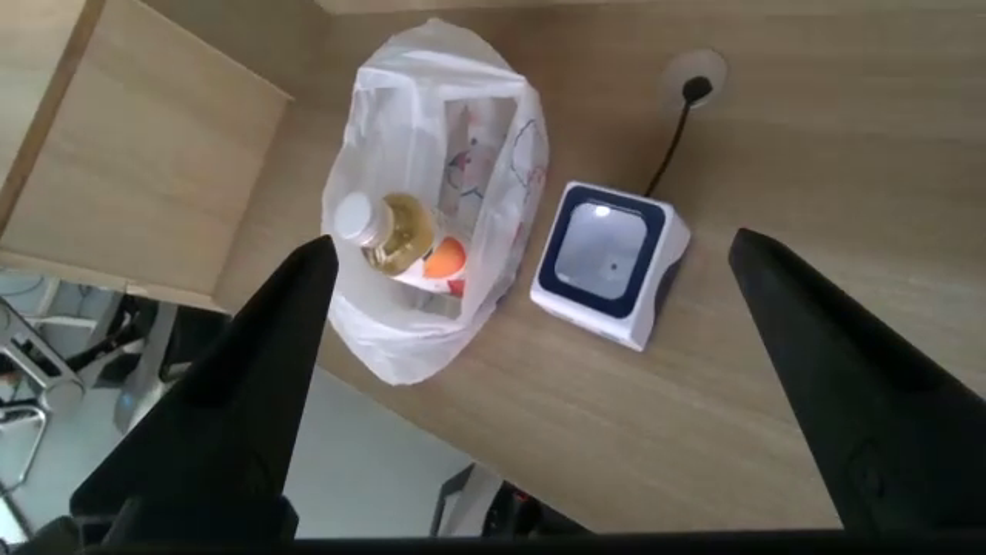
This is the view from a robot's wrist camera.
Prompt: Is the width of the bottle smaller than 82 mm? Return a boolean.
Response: True

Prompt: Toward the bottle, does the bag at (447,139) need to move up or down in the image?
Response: Down

